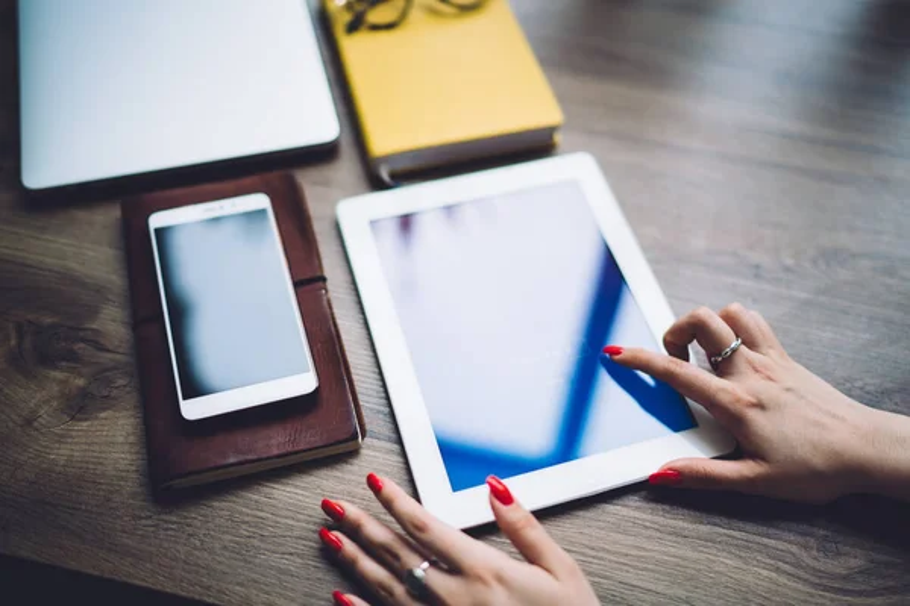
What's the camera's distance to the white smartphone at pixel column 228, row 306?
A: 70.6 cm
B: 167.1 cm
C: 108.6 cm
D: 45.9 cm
A: 70.6 cm

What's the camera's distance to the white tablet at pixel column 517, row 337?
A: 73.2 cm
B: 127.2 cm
A: 73.2 cm

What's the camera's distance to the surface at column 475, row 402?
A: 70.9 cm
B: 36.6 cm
A: 70.9 cm

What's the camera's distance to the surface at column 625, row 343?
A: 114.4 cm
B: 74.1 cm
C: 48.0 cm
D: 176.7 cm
B: 74.1 cm

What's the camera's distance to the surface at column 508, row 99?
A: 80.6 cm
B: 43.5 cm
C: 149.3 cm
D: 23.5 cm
A: 80.6 cm

